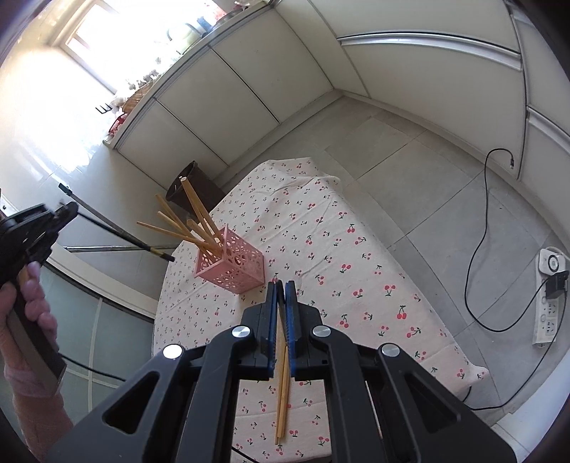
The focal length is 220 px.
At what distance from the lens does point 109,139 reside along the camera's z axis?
92.5 centimetres

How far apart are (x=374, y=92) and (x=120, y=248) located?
3.861 feet

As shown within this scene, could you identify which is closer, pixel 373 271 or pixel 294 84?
pixel 373 271

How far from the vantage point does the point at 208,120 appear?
3.436 ft

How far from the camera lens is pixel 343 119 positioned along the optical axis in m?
0.99

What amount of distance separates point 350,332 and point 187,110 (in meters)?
1.23

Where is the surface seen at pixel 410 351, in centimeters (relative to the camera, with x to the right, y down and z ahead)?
(14.5, 13.0, 19.0)

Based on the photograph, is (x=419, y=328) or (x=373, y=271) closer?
(x=419, y=328)

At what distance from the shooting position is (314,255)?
347 millimetres

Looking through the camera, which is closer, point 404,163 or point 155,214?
point 404,163

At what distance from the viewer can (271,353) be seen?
0.07m

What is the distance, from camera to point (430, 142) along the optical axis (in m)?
0.60

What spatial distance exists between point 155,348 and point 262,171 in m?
0.59

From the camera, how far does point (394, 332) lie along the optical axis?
214mm

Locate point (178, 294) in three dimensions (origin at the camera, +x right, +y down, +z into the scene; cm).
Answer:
(-28.4, 16.1, 54.5)

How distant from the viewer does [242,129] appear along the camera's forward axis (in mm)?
1139

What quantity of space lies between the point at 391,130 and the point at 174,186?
45.21 inches

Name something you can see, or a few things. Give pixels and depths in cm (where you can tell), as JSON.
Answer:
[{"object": "pink perforated holder", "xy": [231, 262], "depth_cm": 33.2}, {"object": "cherry-print tablecloth", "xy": [320, 249], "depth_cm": 34.6}, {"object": "cable", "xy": [484, 233]}, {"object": "power strip", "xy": [550, 298]}, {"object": "black chopstick", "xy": [121, 235]}]
